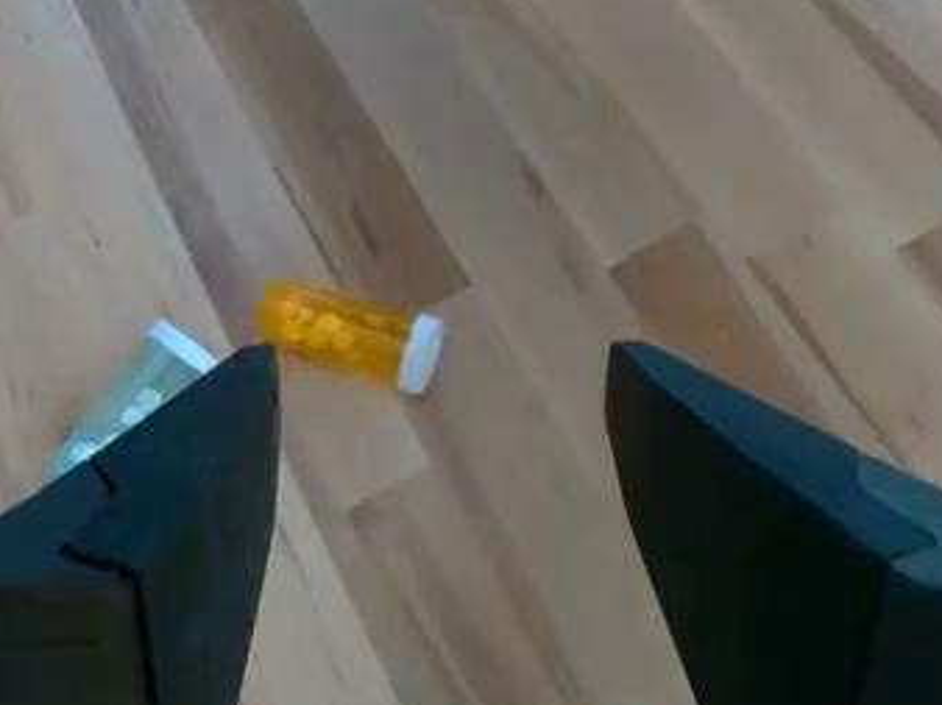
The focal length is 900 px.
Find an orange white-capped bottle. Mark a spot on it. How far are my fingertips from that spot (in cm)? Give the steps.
Where the fingertips would meet: pixel (457, 377), depth ≈ 10.9 cm
Orange white-capped bottle: pixel (344, 332), depth ≈ 31.7 cm
Ahead = object depth - fingertip depth = 31.7 - 10.9 = 20.8 cm
Right of the fingertips ≈ -2.0 cm
Down from the fingertips ≈ 2.0 cm
Distance = sqrt(ahead^2 + right^2 + down^2) = sqrt(20.8^2 + (-2.0)^2 + 2.0^2) = 21.0 cm
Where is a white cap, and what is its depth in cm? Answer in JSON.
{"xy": [419, 363], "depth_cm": 30.9}
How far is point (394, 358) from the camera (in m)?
0.312
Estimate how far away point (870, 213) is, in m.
0.320
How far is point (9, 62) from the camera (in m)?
0.391
